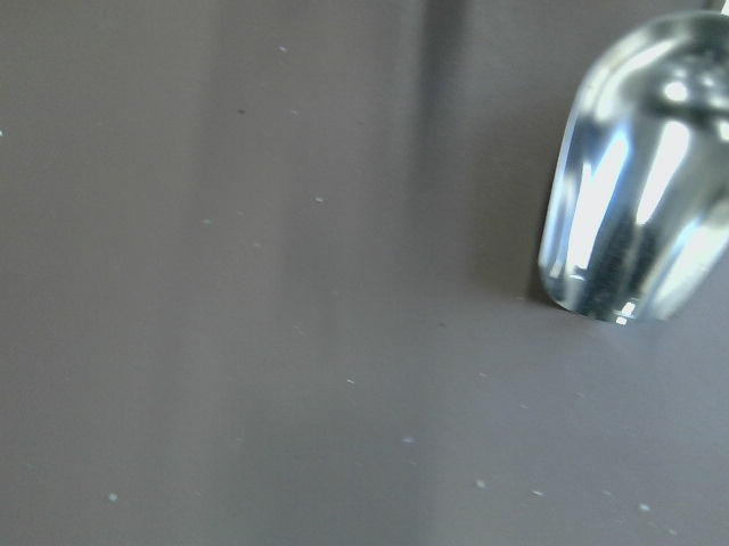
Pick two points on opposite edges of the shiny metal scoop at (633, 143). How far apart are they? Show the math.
Real size ≈ 13.7 cm
Edge pixels: (633, 31), (633, 320)
Size in pixels = 320 - 31 = 289 px
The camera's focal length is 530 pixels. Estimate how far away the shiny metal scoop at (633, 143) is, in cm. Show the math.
Distance = focal length × real size / size in pixels = 530 × 13.7 / 289 = 25.1 cm
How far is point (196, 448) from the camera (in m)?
0.29
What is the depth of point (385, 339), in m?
0.28
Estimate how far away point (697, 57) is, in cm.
24.7
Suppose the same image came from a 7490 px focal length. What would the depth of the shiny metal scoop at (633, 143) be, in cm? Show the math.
Distance = focal length × real size / size in pixels = 7490 × 13.7 / 289 = 355.1 cm
